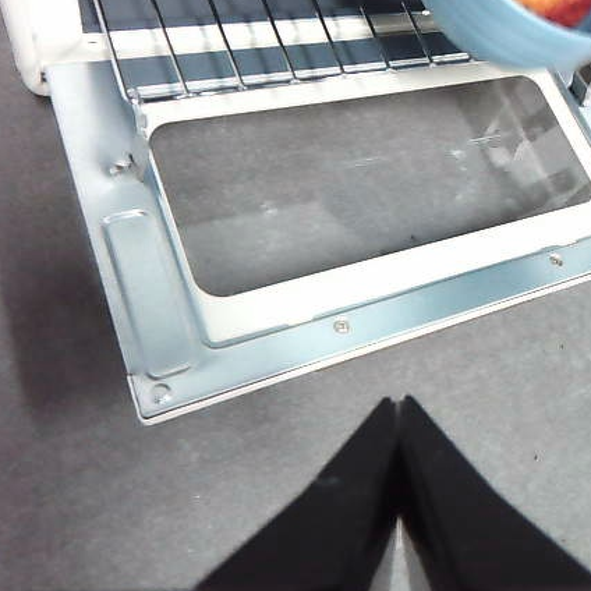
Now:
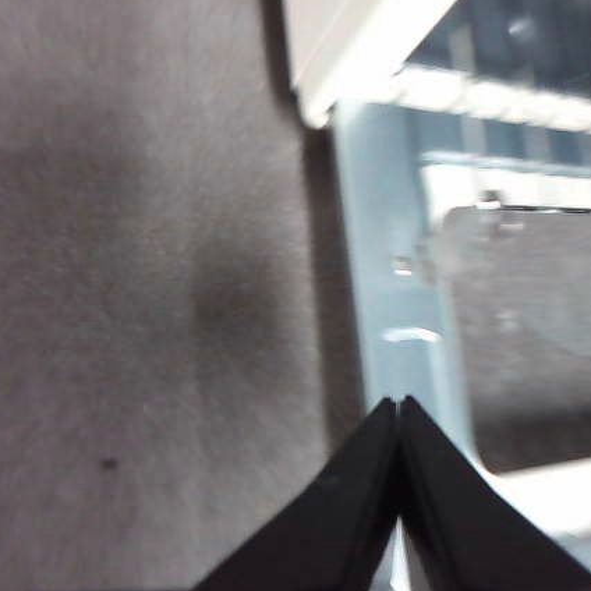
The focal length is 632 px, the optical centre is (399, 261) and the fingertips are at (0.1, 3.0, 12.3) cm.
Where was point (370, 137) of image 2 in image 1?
[79, 87]
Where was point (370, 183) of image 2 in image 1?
[82, 120]
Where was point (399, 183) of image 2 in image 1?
[110, 115]
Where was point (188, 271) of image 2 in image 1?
out of view
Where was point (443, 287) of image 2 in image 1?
[148, 178]
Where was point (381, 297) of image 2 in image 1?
[98, 196]
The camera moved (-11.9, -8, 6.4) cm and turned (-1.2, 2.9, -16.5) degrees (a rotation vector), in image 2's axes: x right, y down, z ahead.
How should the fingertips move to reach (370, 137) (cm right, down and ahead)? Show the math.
In image 1: (79, 87)
Lens distortion: small
With the camera's turn undone = (79, 87) rotated by (1.2, -2.9, 16.5) degrees = (103, -23)
Parallax in x = 103 - 370 = -267 px
Pixels from centre = 103 - 399 = -296 px
Depth = (focal length * move right - pixels from centre * move ahead) / parallax = (632 * (-11.9) - (-296) * 6.4) / (-267) = (-7520.8 - (-1894.4)) / (-267) = -5626.4 / (-267) = 21.1 cm
Right of the camera = (x - centre x) * depth / focal length = (370 - 399) * 21.1 / 632 = -1.0 cm
Down from the camera = (y - centre y) * depth / focal length = (137 - 261) * 21.1 / 632 = -4.1 cm
From the fingertips = (right, down, depth) - fingertips = (-1.0, -4.1, 21.1) - (0.1, 3.0, 12.3) = (-1.1, -7.1, 8.8) cm
Between the fingers? no
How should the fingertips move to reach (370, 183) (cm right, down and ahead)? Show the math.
In image 1: (82, 120)
Lens distortion: small
With the camera's turn undone = (82, 120) rotated by (1.2, -2.9, 16.5) degrees = (97, 11)
Parallax in x = 97 - 370 = -273 px
Pixels from centre = 97 - 399 = -302 px
Depth = (focal length * move right - pixels from centre * move ahead) / parallax = (632 * (-11.9) - (-302) * 6.4) / (-273) = (-7520.8 - (-1932.8)) / (-273) = -5588 / (-273) = 20.5 cm
Right of the camera = (x - centre x) * depth / focal length = (370 - 399) * 20.5 / 632 = -0.9 cm
Down from the camera = (y - centre y) * depth / focal length = (183 - 261) * 20.5 / 632 = -2.5 cm
From the fingertips = (right, down, depth) - fingertips = (-0.9, -2.5, 20.5) - (0.1, 3.0, 12.3) = (-1.0, -5.5, 8.2) cm
Between the fingers? no
